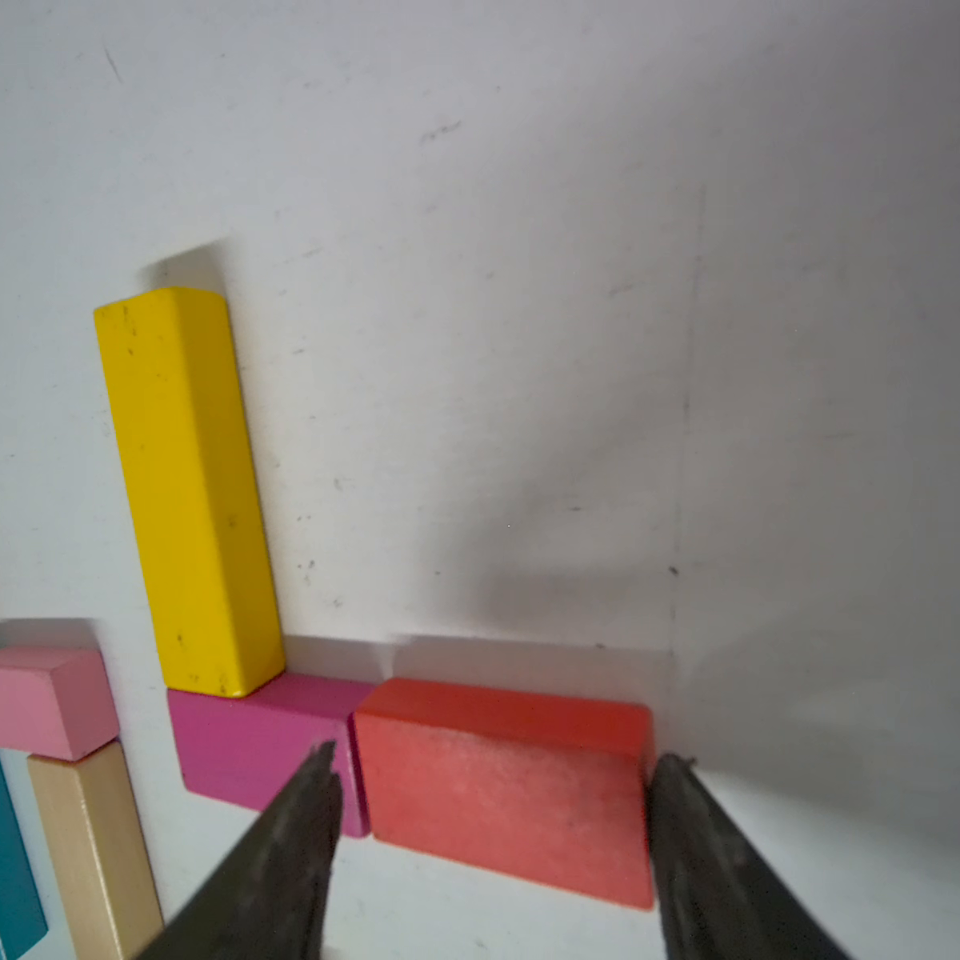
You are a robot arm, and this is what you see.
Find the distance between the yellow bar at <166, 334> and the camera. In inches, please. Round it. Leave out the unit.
5
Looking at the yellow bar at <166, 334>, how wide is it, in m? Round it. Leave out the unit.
0.03
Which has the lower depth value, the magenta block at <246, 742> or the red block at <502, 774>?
red block
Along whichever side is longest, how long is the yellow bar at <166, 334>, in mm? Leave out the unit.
90
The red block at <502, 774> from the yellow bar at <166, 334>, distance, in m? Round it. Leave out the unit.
0.11
